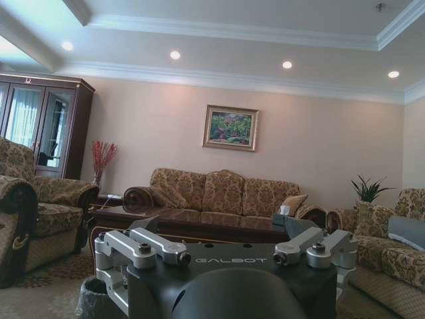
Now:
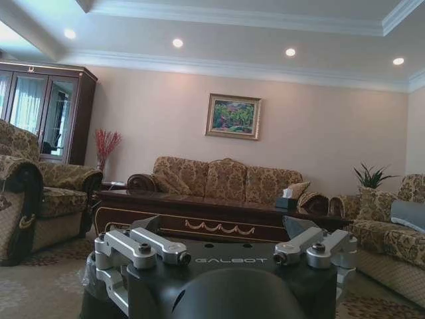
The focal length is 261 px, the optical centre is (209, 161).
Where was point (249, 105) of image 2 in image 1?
[246, 116]
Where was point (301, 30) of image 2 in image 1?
[298, 44]
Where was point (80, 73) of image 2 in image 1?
[77, 84]
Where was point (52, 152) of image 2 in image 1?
[48, 162]
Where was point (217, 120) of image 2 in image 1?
[214, 131]
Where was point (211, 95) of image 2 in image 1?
[208, 106]
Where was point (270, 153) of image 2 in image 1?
[267, 165]
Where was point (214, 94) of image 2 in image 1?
[211, 105]
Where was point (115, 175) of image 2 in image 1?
[111, 187]
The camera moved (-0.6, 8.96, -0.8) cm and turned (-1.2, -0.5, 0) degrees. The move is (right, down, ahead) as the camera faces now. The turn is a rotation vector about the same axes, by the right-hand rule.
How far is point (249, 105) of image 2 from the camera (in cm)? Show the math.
Match in image 1: (246, 116)
Lens distortion: small
Corrected for the turn = (246, 116) rotated by (1.2, 0.5, 0) degrees = (248, 110)
Parallax in y = 110 - 105 = 5 px, too small to triangulate
Depth by eye ~ 389.7 cm
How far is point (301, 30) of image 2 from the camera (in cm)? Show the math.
Match in image 1: (298, 44)
Lens distortion: small
Corrected for the turn = (298, 44) rotated by (1.2, 0.5, 0) degrees = (301, 37)
Parallax in y = 37 - 30 = 7 px, too small to triangulate
Depth by eye ~ 299.1 cm
